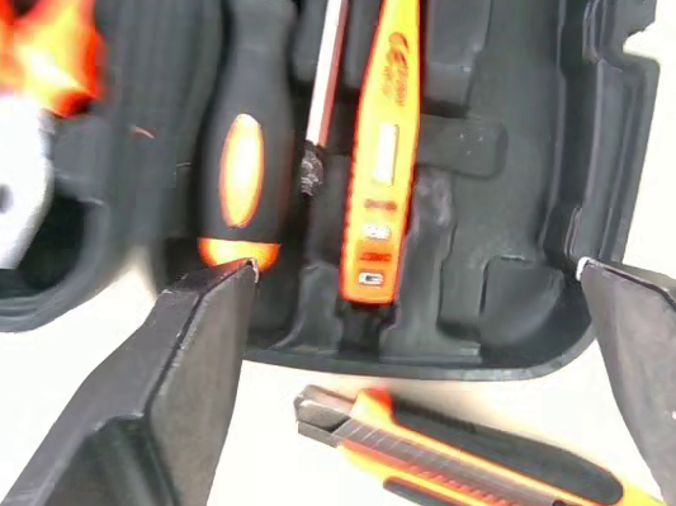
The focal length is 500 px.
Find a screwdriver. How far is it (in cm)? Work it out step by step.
Position in the image: (247, 146)
Edges: (215, 102), (290, 109)
Size in the image = √((290 − 215)² + (109 − 102)²) = 75 px
True size ≈ 2.2 cm
Depth = focal length × true size / size in the image = 500 × 2.2 / 75 = 14.7 cm
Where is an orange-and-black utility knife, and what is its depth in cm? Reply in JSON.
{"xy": [494, 480], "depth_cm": 15.9}
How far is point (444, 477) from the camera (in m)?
0.159
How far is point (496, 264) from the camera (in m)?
0.168
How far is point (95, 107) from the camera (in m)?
0.135
